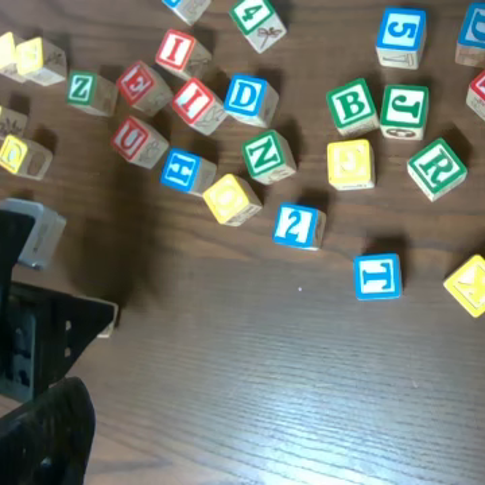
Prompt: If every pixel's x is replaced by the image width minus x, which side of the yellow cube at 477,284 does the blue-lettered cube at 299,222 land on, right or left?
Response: right

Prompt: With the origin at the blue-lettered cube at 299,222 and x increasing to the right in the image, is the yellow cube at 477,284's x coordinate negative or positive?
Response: positive

